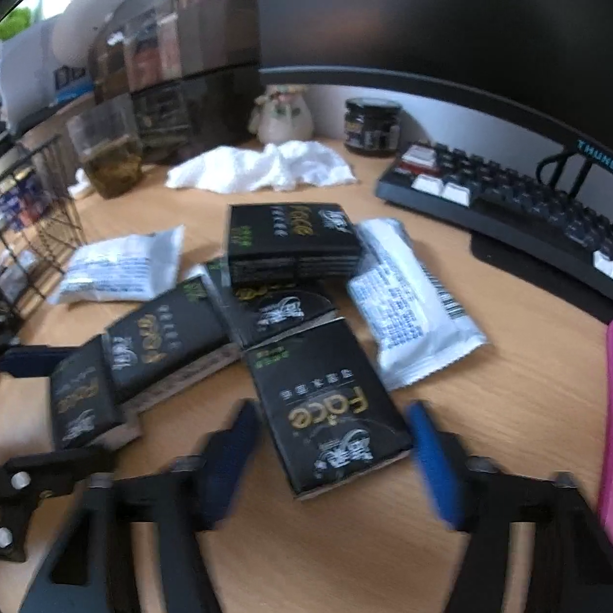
which direction does the black tissue pack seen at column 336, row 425 need to be dragged to reach the keyboard seen at column 458, row 187, right or left? -> right
With the black tissue pack as the destination, does the keyboard seen at column 458, row 187 travel closer to the camera or farther from the camera? -> closer
State whether the dark jar lies to the right or left of the white cloth seen at column 222, row 170 as seen in the image. -> right
Picture-wise, does getting the black tissue pack to the white cloth seen at column 222, row 170 require moving it down or up? -> up
Which direction in the image, down or up, should the black tissue pack be moved toward the dark jar? -> up
Would carrying the white cloth seen at column 222, row 170 to the black tissue pack move it farther from the camera or closer to the camera? -> closer
I need to know whether the black tissue pack is too wide for fingers that open to 100 mm. Is it? -> no
